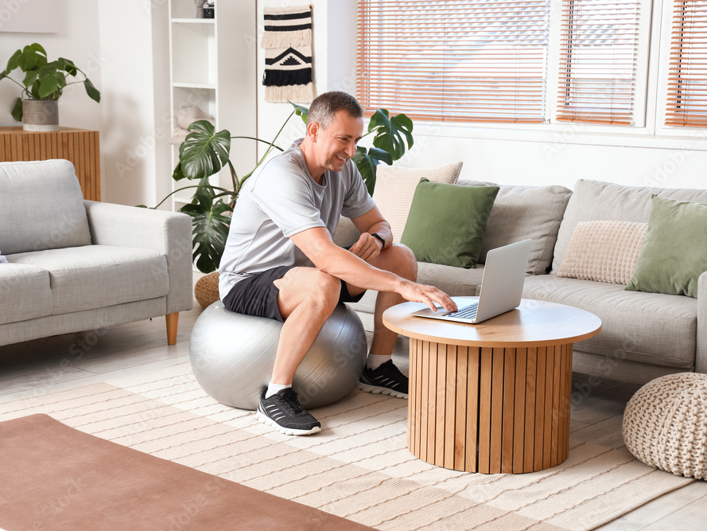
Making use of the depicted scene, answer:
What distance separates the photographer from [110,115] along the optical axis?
622 cm

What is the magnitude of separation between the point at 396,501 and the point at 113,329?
8.08 ft

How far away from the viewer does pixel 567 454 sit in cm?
275

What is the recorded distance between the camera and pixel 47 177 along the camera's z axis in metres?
4.16

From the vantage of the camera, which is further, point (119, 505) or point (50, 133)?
point (50, 133)

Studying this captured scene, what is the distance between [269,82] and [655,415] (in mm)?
3762

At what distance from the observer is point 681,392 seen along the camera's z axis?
256cm

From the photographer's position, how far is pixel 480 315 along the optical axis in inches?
105

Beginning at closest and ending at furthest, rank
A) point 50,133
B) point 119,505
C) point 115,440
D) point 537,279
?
point 119,505, point 115,440, point 537,279, point 50,133

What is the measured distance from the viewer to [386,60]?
5.34 metres

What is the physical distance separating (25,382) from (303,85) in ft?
8.85

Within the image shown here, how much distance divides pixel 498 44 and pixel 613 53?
738 mm

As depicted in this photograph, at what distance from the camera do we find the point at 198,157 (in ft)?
15.0

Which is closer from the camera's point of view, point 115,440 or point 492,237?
point 115,440

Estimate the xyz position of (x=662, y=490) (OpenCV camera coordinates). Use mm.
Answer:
(886, 646, 2483)

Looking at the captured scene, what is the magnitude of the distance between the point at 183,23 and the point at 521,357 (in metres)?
4.22

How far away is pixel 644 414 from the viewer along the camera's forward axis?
2.62 metres

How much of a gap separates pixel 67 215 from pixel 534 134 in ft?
7.78

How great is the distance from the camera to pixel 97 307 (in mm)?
3727

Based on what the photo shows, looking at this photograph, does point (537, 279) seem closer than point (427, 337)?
No

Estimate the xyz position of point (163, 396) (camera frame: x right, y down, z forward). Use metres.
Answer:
(-0.73, 0.50, 3.35)

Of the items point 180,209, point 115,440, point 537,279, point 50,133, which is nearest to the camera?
point 115,440

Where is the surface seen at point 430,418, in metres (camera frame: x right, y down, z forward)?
(0.24, 0.47, 2.68)
